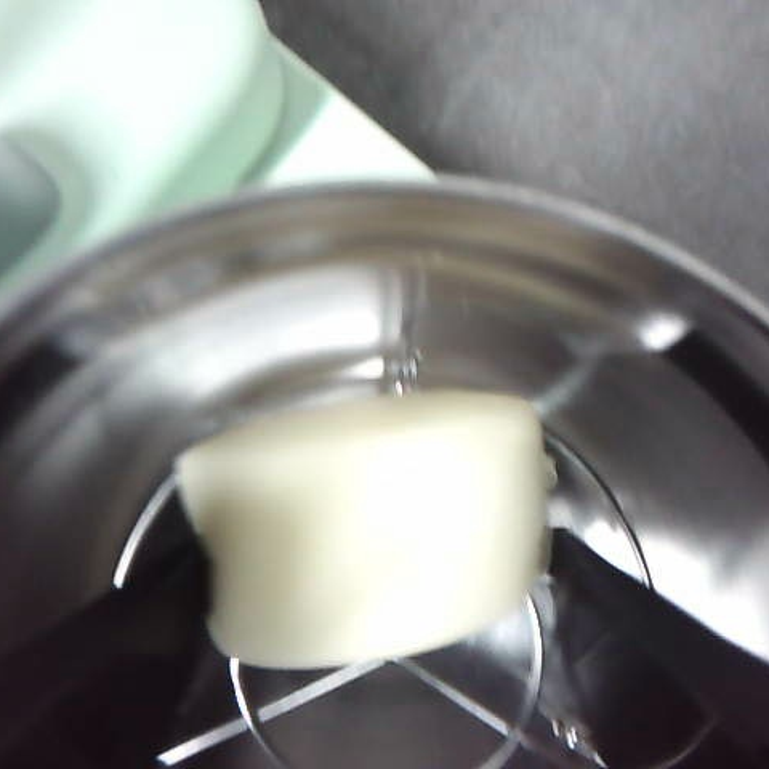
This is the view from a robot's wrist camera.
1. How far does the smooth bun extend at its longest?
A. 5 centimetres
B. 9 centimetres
A. 5 centimetres
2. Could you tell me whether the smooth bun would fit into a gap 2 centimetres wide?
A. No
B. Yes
A. No
